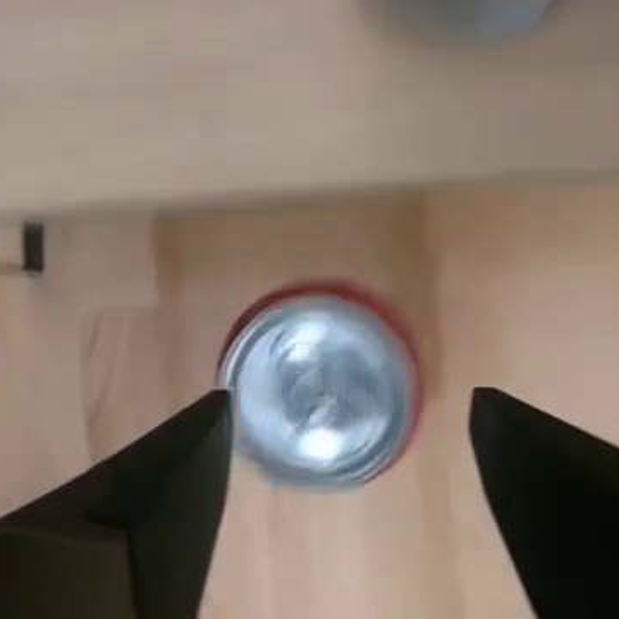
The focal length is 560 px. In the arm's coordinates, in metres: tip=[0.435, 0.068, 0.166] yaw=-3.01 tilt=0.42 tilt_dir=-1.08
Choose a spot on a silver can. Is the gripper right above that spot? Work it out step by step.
Silver can: pixel (318, 377)
Going straight down, the gripper lands at: (368, 383)
Error right in the picture ≈ -0.014 m
Error up in the picture ≈ 0.002 m
Picture right, in the arm's axes = (cos(yaw), sin(yaw)) = (cos(-3.01), sin(-3.01)) = (-0.991, -0.131)
Picture up, in the arm's axes = (-sin(yaw), cos(yaw)) = (0.131, -0.991)
Move = error right · picture right + error up · picture up = -0.014 · (-0.991, -0.131) + 0.002 · (0.131, -0.991) = (0.014, 0.000) m
Goal = tip + move = (0.435, 0.068) + (0.014, 0.000) = (0.449, 0.068) m
Length of the move = √(0.014² + 0.000²) = 0.014 m
Lined up (within 0.02 m)? 0.014 < 0.02, so yes
